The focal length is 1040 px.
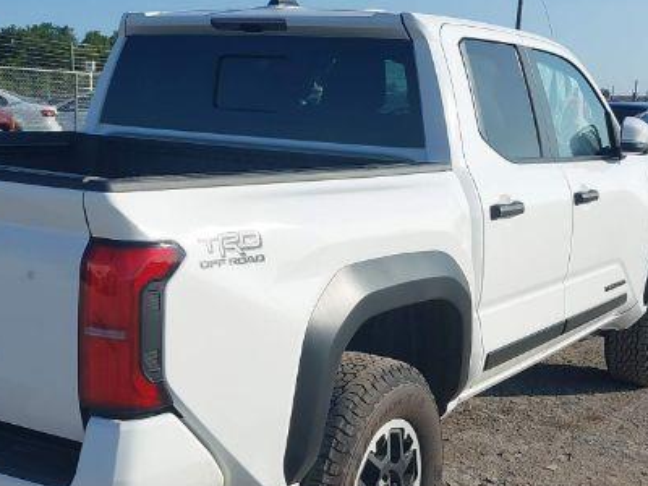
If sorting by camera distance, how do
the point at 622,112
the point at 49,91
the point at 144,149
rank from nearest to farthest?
the point at 144,149
the point at 622,112
the point at 49,91

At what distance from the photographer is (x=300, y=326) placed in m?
2.81

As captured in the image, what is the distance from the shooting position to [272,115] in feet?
14.1

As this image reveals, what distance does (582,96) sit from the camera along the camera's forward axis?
209 inches

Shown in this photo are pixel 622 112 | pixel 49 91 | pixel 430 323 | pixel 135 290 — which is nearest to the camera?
pixel 135 290

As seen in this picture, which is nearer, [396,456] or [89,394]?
[89,394]

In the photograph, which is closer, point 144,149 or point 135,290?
point 135,290

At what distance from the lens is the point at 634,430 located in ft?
18.2

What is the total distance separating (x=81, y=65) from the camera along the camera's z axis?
88.5 ft

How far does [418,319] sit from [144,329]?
5.23 ft

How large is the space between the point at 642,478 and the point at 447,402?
1.46 meters

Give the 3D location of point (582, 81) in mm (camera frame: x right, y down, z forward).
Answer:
(1271, -801, 5379)

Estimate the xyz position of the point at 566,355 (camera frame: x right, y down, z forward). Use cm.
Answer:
(157, 74, 702)

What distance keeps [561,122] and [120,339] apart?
311 cm

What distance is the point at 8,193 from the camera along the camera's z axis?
7.99 feet

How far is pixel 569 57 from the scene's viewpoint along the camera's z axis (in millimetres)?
5305

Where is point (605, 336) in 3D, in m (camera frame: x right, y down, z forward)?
(1.60, 0.54, 6.19)

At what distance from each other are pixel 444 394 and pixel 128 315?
5.80 feet

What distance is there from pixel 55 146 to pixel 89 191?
2430mm

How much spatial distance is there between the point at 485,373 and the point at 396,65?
4.04 ft

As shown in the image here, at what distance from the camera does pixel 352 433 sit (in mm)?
3014

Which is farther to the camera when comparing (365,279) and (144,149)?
(144,149)

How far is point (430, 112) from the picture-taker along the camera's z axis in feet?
12.9
